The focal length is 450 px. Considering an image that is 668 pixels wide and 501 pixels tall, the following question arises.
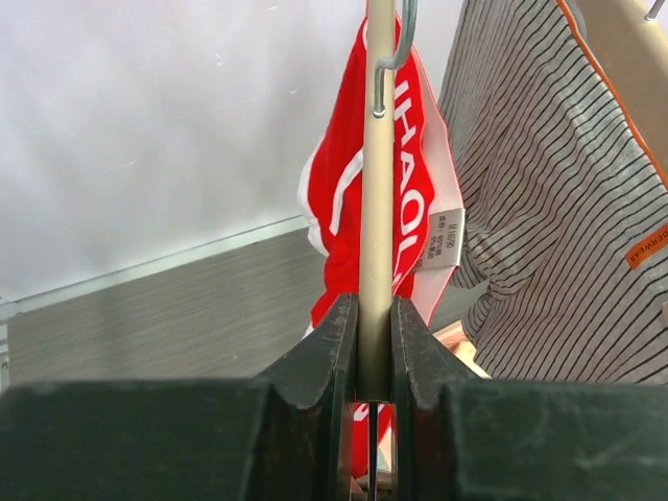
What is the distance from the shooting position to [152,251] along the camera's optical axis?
2.211ft

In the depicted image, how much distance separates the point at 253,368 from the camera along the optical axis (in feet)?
1.98

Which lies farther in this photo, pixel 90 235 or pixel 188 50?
pixel 90 235

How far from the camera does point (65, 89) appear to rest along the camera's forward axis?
42.9cm

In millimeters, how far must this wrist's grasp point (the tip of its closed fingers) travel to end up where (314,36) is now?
390

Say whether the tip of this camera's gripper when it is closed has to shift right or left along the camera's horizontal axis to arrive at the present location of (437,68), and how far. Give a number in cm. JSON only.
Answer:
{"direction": "right", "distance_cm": 11.7}

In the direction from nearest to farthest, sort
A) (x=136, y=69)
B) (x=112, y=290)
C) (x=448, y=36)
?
(x=136, y=69) → (x=448, y=36) → (x=112, y=290)

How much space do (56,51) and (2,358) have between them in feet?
1.42

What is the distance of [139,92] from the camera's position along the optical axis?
455 mm

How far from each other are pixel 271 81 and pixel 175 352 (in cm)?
36.8

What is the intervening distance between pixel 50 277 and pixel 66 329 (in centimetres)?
7.6

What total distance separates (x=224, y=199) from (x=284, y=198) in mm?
85

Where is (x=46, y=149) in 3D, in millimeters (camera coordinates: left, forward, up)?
(287, 479, 101)

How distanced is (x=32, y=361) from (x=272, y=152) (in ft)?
1.36

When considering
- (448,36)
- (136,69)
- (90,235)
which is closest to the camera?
(136,69)

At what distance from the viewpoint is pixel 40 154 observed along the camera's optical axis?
0.48 metres

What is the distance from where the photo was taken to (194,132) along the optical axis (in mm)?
516

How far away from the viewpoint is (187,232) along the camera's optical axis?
2.175 ft

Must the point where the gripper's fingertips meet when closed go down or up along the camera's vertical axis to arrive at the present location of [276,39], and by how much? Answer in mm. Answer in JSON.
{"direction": "up", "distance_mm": 226}

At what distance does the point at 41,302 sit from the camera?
2.164 feet

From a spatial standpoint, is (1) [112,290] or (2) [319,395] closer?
(2) [319,395]

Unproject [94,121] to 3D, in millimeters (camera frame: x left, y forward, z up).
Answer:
(235, 467, 127)

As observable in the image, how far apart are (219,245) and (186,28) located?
0.34 metres

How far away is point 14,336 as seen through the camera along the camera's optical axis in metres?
0.64

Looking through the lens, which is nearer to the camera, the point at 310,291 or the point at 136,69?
the point at 136,69

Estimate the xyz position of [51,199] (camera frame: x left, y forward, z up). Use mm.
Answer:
(316, 537, 57)

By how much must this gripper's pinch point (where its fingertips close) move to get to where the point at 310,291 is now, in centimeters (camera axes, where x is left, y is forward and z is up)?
(4.4, 50.3, -4.0)
